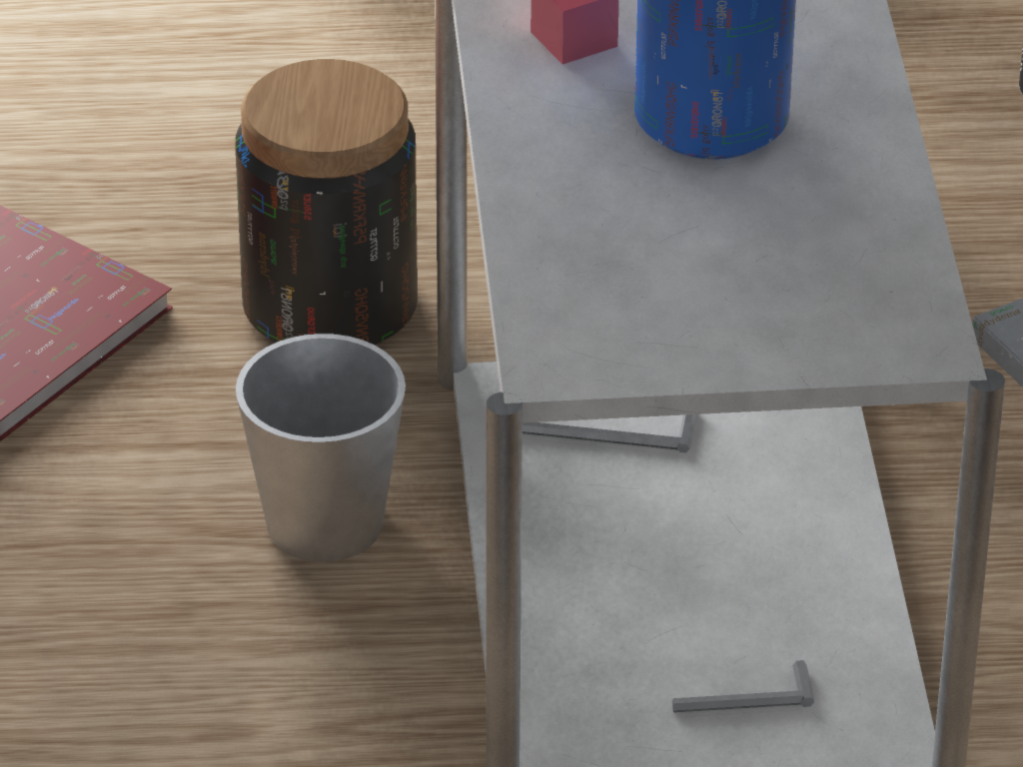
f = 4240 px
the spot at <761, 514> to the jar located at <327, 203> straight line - 0.8 ft.
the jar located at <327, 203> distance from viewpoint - 6.3 ft.
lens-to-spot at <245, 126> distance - 6.3 ft.
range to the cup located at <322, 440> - 6.0 ft.
